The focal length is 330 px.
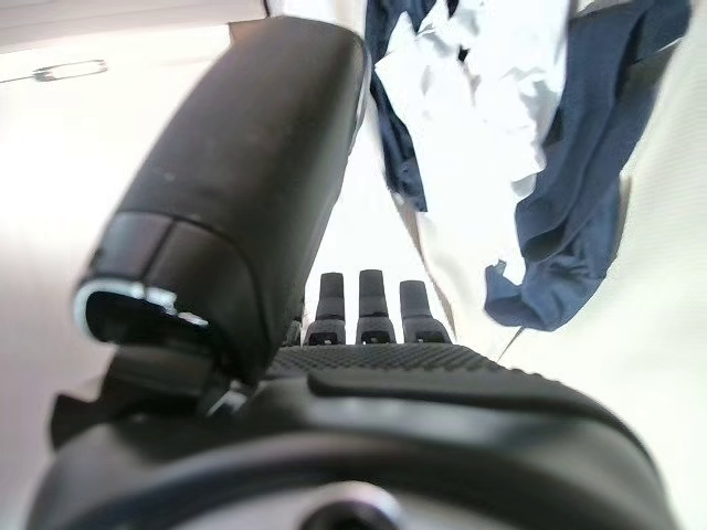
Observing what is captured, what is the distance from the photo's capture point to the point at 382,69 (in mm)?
525

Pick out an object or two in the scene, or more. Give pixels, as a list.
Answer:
- cloth (486, 123)

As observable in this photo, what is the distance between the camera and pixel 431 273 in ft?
1.864

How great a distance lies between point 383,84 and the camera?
0.534 meters
